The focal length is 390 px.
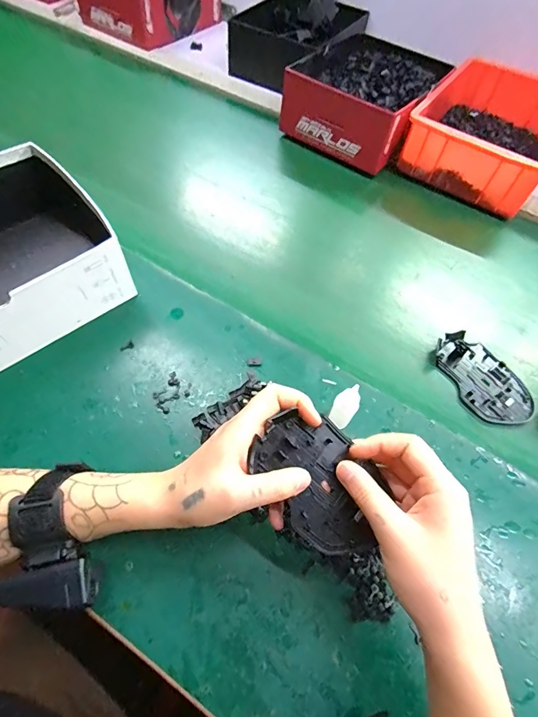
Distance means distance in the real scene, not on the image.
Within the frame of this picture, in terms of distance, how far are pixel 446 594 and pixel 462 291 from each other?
38.4 centimetres

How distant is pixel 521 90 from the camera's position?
667 millimetres

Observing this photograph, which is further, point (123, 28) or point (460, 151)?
point (123, 28)

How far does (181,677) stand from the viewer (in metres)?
0.28

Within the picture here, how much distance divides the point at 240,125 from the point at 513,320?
1.755 ft

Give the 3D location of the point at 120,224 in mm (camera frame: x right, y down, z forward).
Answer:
(-205, -185, 532)

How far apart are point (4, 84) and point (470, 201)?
888mm

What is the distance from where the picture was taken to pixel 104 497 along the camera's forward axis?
0.927 feet

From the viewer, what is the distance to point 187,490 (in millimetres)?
272

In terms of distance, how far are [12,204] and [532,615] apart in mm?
668

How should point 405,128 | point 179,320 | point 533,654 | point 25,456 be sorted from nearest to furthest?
1. point 533,654
2. point 25,456
3. point 179,320
4. point 405,128

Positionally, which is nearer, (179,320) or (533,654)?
(533,654)

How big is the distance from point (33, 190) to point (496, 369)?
580 mm

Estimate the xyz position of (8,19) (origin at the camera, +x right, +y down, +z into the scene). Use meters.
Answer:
(-0.559, -0.728, 0.829)

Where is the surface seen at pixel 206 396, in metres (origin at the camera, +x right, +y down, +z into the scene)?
(-0.063, 0.039, 0.391)

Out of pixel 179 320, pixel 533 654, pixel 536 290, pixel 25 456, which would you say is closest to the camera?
pixel 533 654

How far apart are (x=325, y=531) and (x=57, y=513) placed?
0.19 meters

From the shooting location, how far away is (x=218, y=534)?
331 millimetres

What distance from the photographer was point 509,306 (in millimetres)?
490

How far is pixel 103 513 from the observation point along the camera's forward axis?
0.28m

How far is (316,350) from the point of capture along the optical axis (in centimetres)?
42.6

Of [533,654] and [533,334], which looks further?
[533,334]

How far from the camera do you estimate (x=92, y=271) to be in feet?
1.24
